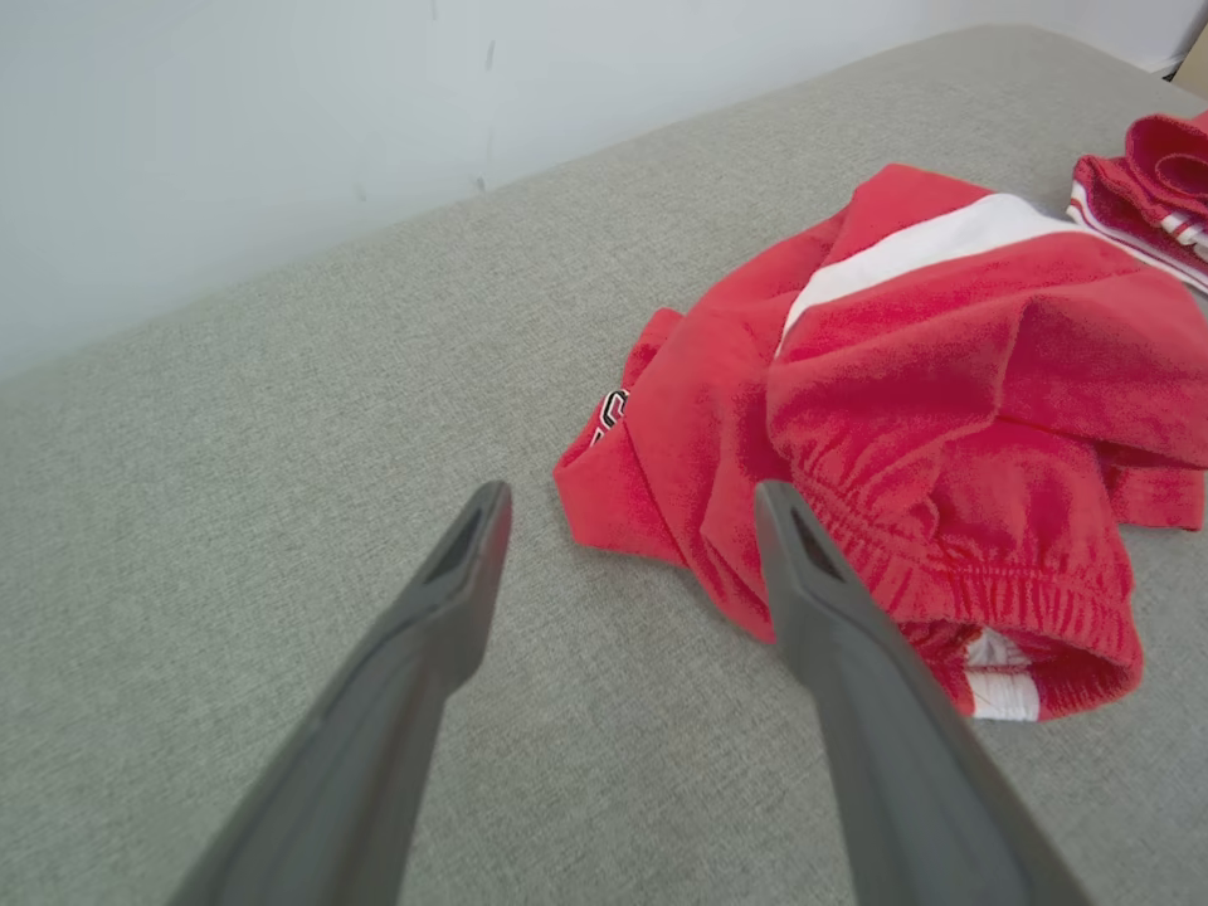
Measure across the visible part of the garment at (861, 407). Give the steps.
Physical size: about 18.7 cm
Endpoints: (649, 324), (1162, 525)
Apparent size = sqrt((1162 - 649)^2 + (525 - 324)^2) = 551 px
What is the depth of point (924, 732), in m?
0.061
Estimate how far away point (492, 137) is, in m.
0.469
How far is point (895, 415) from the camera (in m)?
0.124
